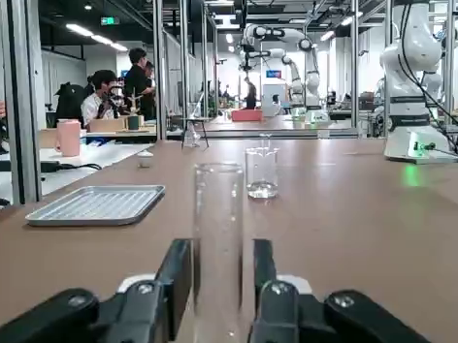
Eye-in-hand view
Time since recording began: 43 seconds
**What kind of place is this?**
It looks like a robotics lab or workshop with people working in the background.

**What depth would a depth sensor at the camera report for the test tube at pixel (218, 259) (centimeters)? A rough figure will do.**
From the viewpoint of this photo, the test tube at pixel (218, 259) is 13 cm away.

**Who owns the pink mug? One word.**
Unknown

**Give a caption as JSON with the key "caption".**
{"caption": "A gripper at a brown table with clear glassware and a metal tray"}

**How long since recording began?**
43 seconds

